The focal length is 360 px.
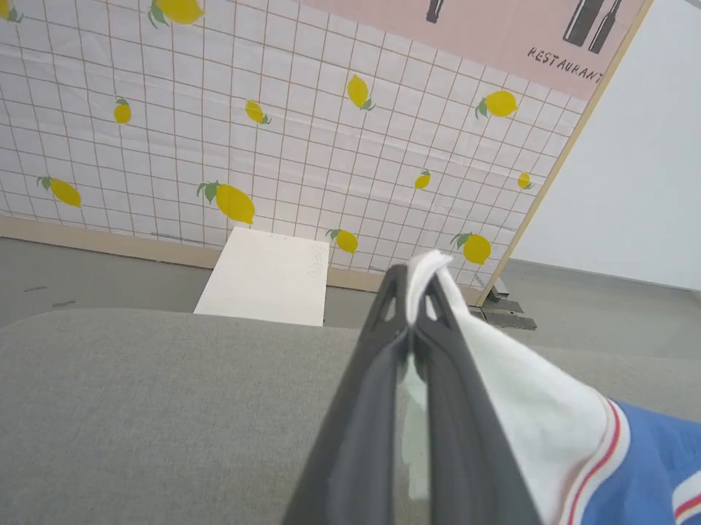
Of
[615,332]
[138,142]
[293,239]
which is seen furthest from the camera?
[615,332]

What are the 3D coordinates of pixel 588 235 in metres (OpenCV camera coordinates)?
(0.723, -0.081, 1.016)

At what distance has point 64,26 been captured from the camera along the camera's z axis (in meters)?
0.568

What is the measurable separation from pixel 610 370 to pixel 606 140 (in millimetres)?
697

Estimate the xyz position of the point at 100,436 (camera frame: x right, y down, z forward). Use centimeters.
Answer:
(-16.8, 11.8, 26.1)

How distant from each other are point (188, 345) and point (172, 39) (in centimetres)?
50.8

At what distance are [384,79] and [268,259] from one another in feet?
1.332

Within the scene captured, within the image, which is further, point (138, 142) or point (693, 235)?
point (693, 235)

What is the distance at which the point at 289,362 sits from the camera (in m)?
0.334

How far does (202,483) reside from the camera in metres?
0.246

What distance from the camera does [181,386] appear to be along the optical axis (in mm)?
298

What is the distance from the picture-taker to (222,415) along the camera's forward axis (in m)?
0.284

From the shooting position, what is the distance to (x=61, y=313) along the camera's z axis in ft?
1.150

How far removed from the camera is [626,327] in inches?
39.95

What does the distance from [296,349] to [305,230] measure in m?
0.480

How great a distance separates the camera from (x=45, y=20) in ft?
1.842

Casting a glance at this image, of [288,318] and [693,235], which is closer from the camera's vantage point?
[288,318]

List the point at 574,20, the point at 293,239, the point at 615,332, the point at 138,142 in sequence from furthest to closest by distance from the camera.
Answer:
the point at 615,332, the point at 293,239, the point at 138,142, the point at 574,20

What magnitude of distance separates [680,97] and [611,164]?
21.5cm

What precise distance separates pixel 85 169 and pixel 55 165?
54 millimetres

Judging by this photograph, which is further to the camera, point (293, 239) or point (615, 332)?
point (615, 332)

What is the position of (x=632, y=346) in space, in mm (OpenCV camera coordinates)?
(819, 249, 953)

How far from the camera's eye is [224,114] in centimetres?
65.1
